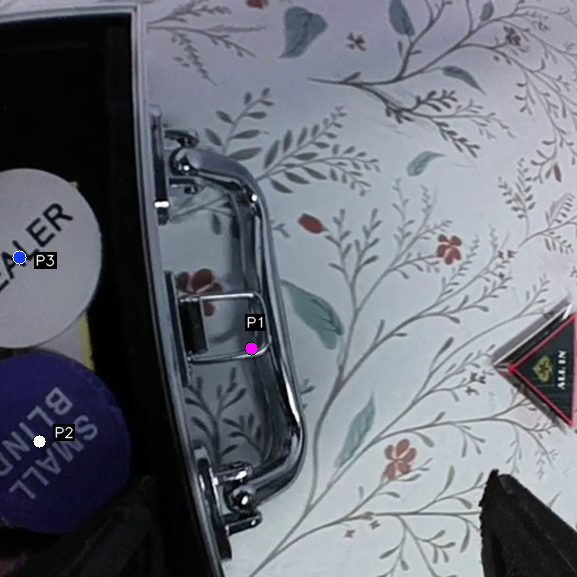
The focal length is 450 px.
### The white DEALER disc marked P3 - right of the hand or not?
Nope

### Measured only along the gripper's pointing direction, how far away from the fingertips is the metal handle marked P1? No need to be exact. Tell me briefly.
It's 6 cm.

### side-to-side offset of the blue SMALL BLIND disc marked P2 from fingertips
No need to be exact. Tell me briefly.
7 cm left, roughly.

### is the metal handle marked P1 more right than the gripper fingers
Nope

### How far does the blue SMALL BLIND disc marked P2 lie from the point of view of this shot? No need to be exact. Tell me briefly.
Maybe 9 cm.

